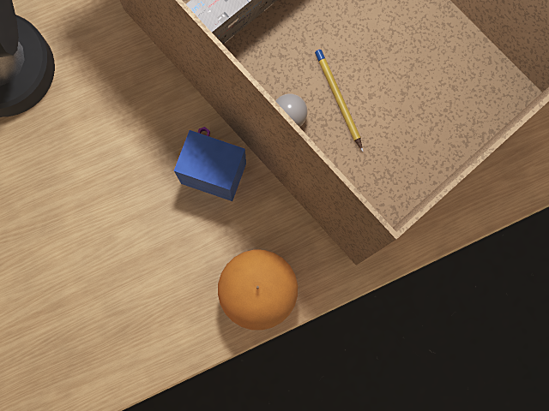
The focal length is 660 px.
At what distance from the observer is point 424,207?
1.694ft

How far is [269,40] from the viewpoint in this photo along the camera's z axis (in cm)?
77.0

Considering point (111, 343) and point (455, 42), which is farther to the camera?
point (455, 42)

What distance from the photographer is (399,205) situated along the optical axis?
73.8cm

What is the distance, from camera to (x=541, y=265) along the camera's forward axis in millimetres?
1681

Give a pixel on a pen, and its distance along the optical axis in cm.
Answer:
[339, 98], 75.0 cm

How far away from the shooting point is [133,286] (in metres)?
0.72

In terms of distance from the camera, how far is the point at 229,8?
67.8 centimetres

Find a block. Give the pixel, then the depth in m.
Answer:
[210, 165], 0.680 m

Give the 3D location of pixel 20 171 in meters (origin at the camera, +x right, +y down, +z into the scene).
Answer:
(-0.283, -0.038, 0.739)

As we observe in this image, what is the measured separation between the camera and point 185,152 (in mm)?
682

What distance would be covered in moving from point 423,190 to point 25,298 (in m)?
0.45

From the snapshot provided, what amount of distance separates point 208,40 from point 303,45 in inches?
9.56

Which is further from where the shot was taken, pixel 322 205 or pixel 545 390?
pixel 545 390

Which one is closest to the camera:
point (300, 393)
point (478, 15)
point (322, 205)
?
point (322, 205)

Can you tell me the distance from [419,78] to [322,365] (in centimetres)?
101.6

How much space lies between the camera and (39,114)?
751mm

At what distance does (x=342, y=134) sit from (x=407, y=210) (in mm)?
112

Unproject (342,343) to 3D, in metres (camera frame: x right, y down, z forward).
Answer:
(0.168, 0.341, 1.636)
